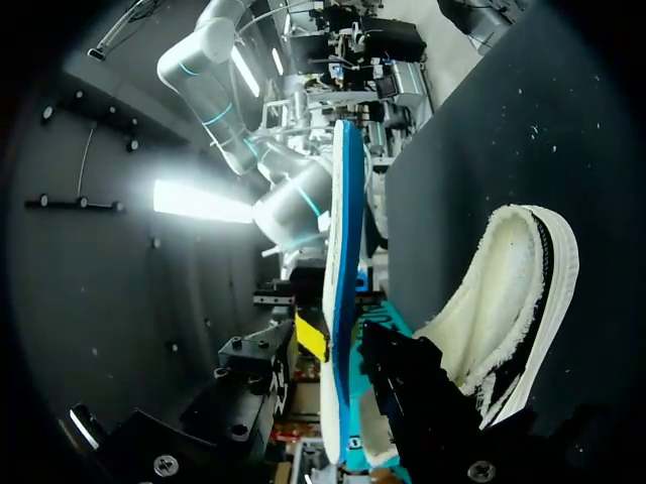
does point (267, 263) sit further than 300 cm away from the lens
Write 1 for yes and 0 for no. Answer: 1
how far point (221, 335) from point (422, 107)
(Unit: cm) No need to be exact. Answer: About 458 cm
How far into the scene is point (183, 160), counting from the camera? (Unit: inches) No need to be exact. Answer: About 86 in
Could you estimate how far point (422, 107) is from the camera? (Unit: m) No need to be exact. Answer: About 1.44 m
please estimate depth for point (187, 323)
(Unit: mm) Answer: About 2628 mm
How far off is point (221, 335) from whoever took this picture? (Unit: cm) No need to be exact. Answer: About 349 cm
